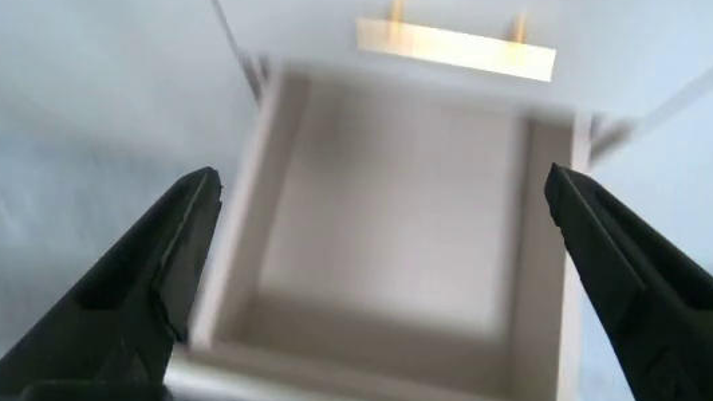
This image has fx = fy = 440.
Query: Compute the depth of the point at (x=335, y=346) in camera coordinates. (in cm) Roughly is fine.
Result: Roughly 56 cm
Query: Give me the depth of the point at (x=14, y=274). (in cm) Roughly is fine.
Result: Roughly 98 cm
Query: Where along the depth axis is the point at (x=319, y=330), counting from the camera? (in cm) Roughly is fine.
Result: Roughly 56 cm
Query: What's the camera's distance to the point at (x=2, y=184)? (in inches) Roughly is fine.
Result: Roughly 40 in
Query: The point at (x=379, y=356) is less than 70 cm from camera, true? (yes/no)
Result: Yes
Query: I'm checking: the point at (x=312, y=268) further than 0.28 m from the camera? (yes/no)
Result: Yes
